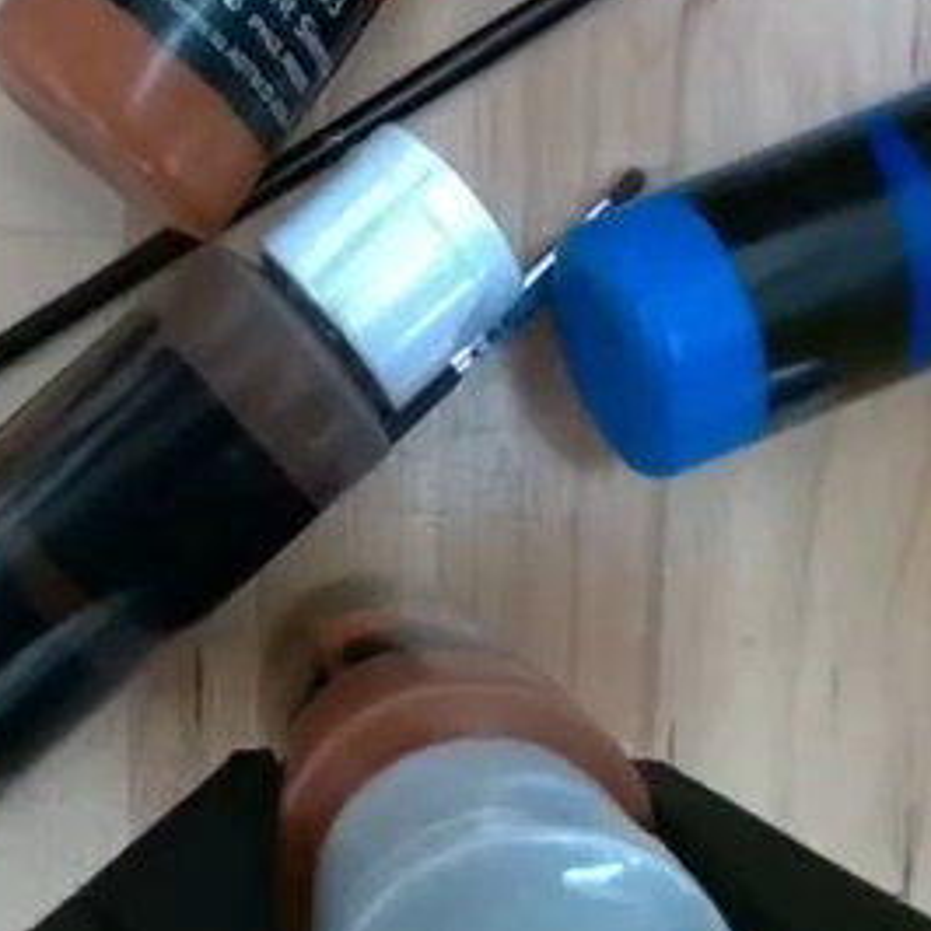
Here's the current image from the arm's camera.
Suppose I flip the picture like a mirror. Where does the white cap near (393, 250) land relative to the orange-brown bottle near (169, 68): left or right?
=> Left.
Suppose the picture is drawn on a screen starting at its top row. Which shows up first, the orange-brown bottle near (169, 68) or the white cap near (393, 250)?
=> The orange-brown bottle.
If this shot were printed on clear film and looked at from the front, would the white cap near (393, 250) appear on the right or left of the orange-brown bottle near (169, 68)?
=> Right.
